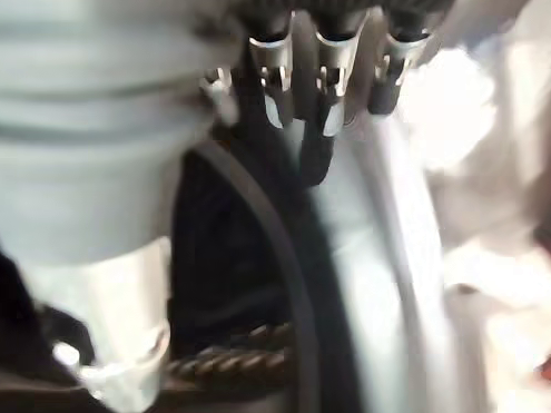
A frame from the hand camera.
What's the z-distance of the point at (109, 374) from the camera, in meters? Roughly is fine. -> Maybe 0.09 m.
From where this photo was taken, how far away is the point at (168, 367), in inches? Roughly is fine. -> It's 7 in away.
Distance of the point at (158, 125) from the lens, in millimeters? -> 61 mm, roughly.
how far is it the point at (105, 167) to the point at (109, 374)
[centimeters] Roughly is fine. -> I'd say 6 cm.
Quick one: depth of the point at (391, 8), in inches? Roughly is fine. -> I'd say 3 in.
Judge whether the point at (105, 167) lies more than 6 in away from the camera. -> No.
